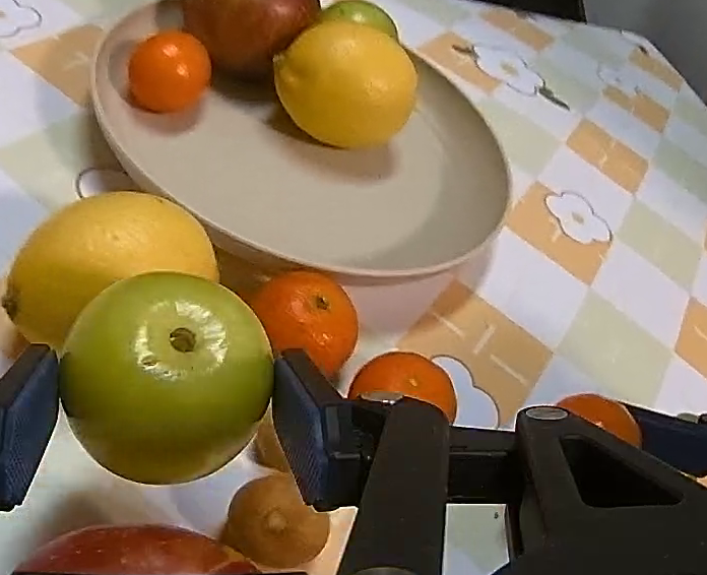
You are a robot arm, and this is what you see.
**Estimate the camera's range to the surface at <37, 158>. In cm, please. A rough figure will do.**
28

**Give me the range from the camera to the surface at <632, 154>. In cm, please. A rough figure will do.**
48

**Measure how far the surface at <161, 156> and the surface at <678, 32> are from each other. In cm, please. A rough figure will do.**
139

